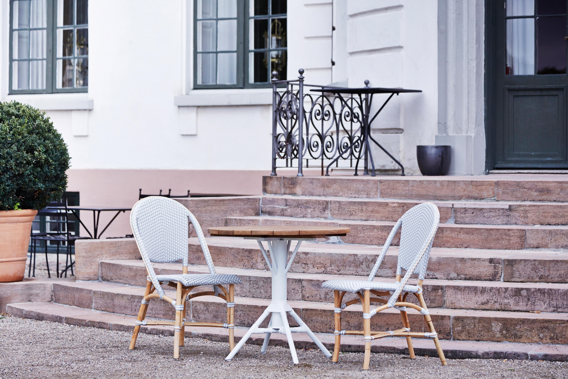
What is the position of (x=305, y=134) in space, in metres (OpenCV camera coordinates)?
(0.28, -0.70, 16.45)

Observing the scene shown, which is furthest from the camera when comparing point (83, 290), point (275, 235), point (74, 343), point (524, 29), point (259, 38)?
point (259, 38)

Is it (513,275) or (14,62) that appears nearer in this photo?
(513,275)

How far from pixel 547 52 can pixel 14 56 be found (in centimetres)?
897

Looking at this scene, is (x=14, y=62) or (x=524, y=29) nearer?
(x=524, y=29)

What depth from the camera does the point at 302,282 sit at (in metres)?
9.64

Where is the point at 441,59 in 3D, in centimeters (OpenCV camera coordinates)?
(177, -146, 1444)

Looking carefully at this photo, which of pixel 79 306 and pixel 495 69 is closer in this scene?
pixel 79 306

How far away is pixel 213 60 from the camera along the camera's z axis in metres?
18.2

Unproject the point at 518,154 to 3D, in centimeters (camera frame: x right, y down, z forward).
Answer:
(272, -41, 1489)

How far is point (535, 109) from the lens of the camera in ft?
48.6

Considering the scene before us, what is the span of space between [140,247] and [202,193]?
900cm

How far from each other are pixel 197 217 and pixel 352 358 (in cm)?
470

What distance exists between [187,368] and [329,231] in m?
1.21

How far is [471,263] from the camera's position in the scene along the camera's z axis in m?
9.44

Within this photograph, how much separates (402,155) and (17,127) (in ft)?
17.1

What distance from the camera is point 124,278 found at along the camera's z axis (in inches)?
443

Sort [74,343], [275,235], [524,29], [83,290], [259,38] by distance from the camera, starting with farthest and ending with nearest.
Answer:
[259,38], [524,29], [83,290], [74,343], [275,235]

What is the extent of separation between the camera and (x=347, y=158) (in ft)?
49.0

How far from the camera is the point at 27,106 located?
11.8 m

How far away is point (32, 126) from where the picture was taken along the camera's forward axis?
11510mm

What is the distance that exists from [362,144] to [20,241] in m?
4.73

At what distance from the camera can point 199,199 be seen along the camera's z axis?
12.8 meters
